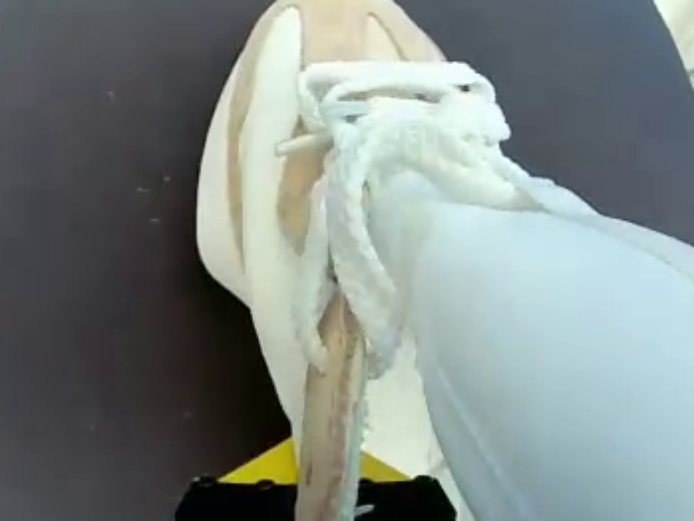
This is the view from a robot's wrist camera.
**Question:** Work out how far the surface at [158, 362] is from the camera's viewpoint. Give it in cm.
**Answer:** 15.7 cm

**Question:** Work out how far the surface at [175, 496] is from the camera's viewpoint. Give it in cm.
**Answer:** 15.0 cm

**Question:** Work out how far the surface at [36, 146] is from the camera's viewpoint. Give it in cm.
**Answer:** 15.3 cm

**Question:** Work out how far the surface at [134, 48] is from the camera's viewpoint. Give it in cm.
**Answer:** 17.0 cm

**Question:** Work out how far the surface at [18, 148] is from the camera's viewpoint. Give it in cm.
**Answer:** 15.0 cm

**Question:** Work out how far the surface at [549, 50] is from the camera's viewpoint. Give it in cm.
**Answer:** 23.5 cm

